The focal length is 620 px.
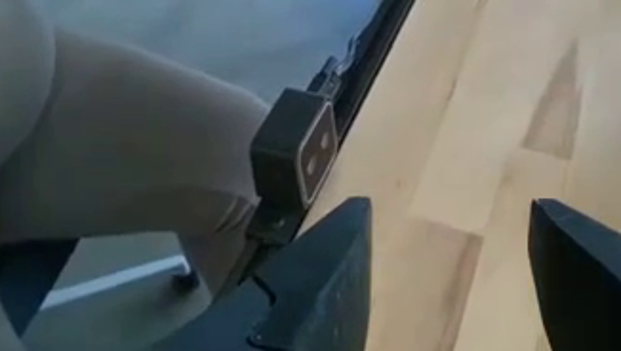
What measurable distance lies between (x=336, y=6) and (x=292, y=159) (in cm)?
146.0

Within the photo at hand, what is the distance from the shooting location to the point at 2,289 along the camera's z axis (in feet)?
2.397

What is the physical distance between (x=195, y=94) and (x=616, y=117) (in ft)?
1.539

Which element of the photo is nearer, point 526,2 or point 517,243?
point 517,243

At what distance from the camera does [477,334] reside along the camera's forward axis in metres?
0.299

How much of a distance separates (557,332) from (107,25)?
1725 millimetres

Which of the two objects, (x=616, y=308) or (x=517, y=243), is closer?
(x=616, y=308)

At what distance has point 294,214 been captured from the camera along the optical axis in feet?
1.087

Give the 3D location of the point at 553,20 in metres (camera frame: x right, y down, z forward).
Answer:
(0.183, -0.116, 0.434)

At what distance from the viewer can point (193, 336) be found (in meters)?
0.065

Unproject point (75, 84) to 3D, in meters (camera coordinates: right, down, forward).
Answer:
(-0.234, -0.093, 0.653)

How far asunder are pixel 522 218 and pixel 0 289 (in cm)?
60.2

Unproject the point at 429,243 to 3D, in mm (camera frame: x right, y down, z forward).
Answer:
(64, 36, 329)

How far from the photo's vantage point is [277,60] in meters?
1.565

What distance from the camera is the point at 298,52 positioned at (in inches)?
62.24

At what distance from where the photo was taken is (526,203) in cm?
34.0

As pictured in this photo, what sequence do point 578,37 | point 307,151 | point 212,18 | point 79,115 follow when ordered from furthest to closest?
1. point 212,18
2. point 79,115
3. point 578,37
4. point 307,151

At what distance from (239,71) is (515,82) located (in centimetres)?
120.9

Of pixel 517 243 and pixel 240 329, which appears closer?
pixel 240 329

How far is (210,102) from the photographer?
71.3 cm

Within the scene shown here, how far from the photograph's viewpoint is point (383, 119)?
14.98 inches

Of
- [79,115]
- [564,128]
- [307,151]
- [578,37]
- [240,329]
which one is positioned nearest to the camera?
[240,329]

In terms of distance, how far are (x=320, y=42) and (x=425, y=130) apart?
1.264 metres
